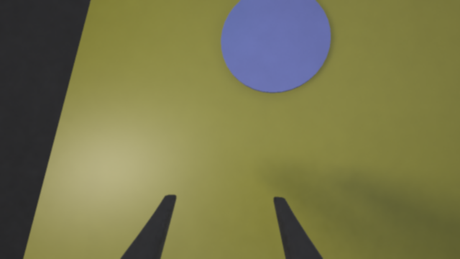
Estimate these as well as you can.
[INFO] the coaster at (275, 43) left or right of hand: right
[INFO] sideways and up-down fingertip shift to the point at (243, 214): 1 cm to the right; 6 cm down
[INFO] the coaster approach depth from the gripper tips: 10 cm
[INFO] the point at (214, 106) horizontal offset from tool tip: 1 cm to the left
[INFO] camera depth of the point at (214, 106): 20 cm
[INFO] fingers-to-coaster vertical offset, gripper frame: 7 cm up
[INFO] Tool tip up/down in camera frame to the point at (214, 106): up
